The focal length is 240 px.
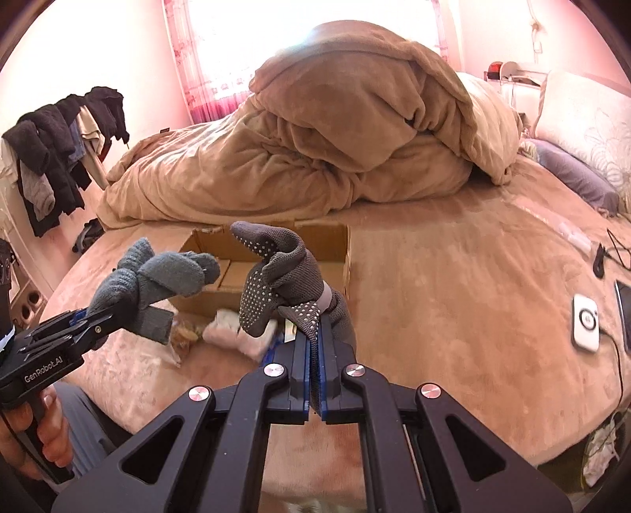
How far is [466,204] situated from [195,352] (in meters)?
0.57

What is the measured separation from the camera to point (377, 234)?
409 millimetres

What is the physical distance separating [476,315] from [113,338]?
0.56 metres

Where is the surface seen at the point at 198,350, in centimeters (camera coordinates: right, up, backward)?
(-14.9, -12.0, -27.9)

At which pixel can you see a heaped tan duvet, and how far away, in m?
(355, 130), 0.341 m

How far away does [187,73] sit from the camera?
6.669ft

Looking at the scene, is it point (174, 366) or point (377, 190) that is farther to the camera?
point (377, 190)

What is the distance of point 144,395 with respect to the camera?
23.2 centimetres

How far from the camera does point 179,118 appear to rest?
227.7 cm

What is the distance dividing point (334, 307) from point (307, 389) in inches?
2.15

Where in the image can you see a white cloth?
(236, 327)

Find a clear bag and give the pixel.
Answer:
[183,335]

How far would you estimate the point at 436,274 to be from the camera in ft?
1.03

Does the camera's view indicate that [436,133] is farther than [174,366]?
Yes

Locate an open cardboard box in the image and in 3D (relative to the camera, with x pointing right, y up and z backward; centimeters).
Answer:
(338, 244), at (3.8, 2.0, -34.0)

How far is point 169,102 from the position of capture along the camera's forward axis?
205.3 centimetres

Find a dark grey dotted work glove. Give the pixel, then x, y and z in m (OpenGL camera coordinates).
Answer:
[284, 276], at (-0.013, -0.008, -0.115)

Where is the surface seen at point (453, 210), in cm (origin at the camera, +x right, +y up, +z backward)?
(29.4, 9.9, -43.6)

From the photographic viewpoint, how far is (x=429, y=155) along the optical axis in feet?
1.39

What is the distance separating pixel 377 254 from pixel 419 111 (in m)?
0.26

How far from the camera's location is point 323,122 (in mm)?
337

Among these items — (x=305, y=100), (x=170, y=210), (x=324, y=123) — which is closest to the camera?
(x=305, y=100)
